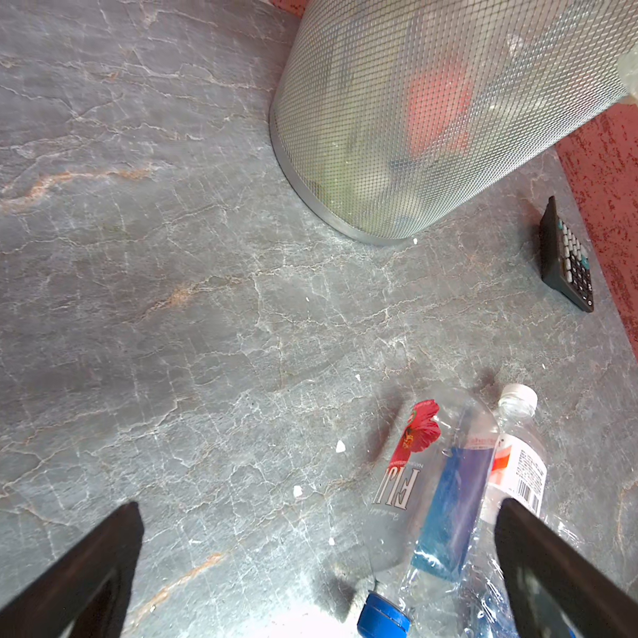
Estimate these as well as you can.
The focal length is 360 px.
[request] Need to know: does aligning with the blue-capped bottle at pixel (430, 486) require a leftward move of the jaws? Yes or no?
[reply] No.
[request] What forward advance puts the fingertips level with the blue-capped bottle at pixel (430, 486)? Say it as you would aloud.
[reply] Eleven centimetres.
